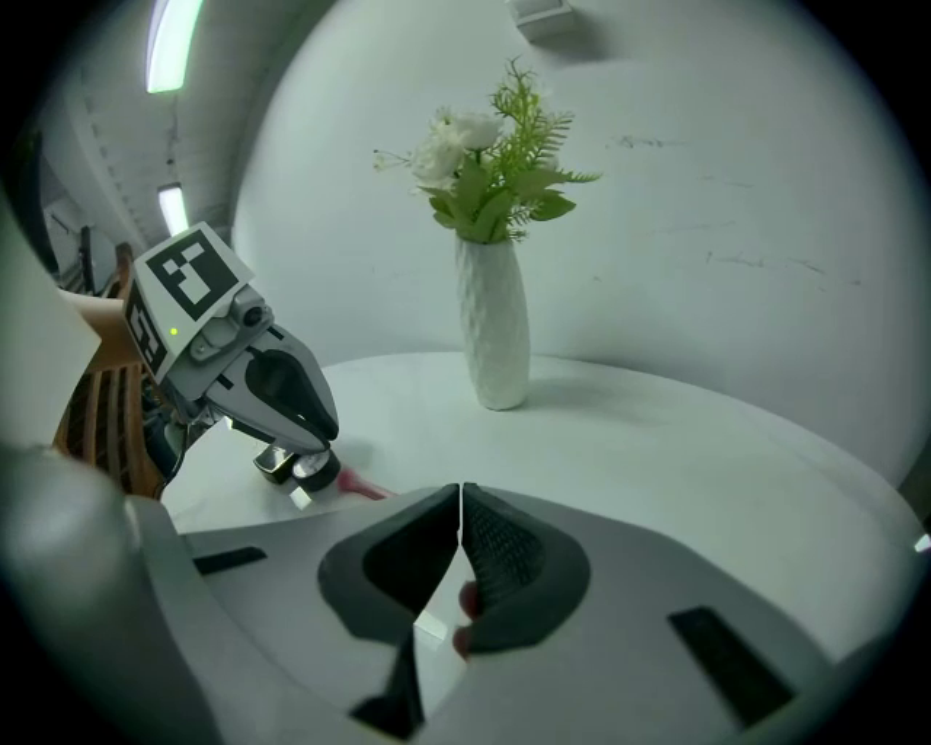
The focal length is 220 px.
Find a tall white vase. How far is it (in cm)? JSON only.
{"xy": [492, 303], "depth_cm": 19.3}
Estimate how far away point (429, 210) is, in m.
0.36
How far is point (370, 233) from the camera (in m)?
0.47
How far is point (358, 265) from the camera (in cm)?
54.5
